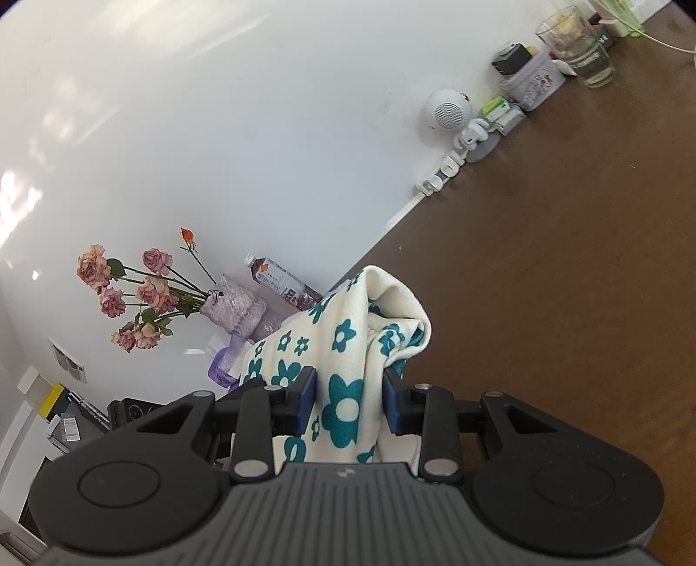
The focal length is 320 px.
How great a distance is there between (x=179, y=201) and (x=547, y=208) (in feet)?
2.561

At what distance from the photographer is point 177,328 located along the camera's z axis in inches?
42.31

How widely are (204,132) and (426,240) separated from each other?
1.732 ft

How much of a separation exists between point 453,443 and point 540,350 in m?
0.190

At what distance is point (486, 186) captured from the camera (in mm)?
425

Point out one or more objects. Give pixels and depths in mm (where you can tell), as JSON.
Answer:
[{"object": "glass", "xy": [583, 48]}, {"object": "bottle", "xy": [283, 281], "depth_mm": 759}]

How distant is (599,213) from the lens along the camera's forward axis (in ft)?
0.704

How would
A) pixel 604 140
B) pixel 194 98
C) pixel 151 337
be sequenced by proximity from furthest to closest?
1. pixel 151 337
2. pixel 194 98
3. pixel 604 140

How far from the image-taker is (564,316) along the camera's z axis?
206 millimetres

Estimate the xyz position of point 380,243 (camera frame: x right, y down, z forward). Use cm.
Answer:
(6.9, -10.8, 67.6)

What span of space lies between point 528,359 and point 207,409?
0.223 m

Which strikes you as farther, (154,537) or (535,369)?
(535,369)

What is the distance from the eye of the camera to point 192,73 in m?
0.513

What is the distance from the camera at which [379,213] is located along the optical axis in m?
0.674

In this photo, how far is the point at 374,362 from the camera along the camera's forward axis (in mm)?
125

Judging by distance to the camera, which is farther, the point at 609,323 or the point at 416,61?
the point at 416,61

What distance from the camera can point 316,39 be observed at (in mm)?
460

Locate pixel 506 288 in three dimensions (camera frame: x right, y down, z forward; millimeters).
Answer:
(150, -6, 281)
